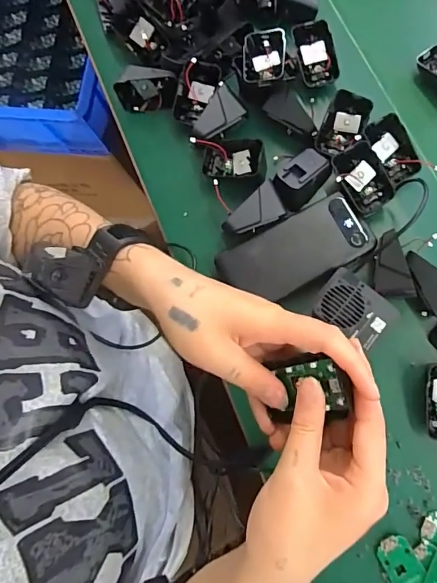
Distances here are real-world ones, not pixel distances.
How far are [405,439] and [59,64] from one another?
94.0 centimetres

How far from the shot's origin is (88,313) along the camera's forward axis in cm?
45.4

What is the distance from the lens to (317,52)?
457 millimetres

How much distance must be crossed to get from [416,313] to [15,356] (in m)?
0.341

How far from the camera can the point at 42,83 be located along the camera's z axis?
0.905 metres

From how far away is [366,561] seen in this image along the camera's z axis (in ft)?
1.292

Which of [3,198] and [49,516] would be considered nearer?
[49,516]

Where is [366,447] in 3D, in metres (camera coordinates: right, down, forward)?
(0.090, 0.090, 0.251)

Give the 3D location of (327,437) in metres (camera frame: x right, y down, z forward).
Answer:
(0.079, 0.098, 0.298)

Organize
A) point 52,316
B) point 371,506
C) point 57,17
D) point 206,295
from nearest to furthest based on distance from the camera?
point 371,506 < point 206,295 < point 52,316 < point 57,17

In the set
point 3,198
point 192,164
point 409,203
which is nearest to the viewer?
point 3,198

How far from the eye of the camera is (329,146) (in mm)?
454

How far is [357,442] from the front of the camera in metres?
0.253

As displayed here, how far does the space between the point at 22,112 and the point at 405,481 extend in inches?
30.03

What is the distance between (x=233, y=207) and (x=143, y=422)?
0.712 ft

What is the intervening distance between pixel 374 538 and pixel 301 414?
0.217 metres

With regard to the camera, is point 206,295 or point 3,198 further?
point 3,198

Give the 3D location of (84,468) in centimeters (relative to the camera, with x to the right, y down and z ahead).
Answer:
(-7.1, 9.9, 28.0)

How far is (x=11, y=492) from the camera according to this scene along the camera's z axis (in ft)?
0.827

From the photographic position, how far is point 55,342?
1.007 feet

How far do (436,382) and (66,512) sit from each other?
307mm

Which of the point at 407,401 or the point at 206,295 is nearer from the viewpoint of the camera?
the point at 206,295

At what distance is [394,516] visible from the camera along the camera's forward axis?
392 millimetres
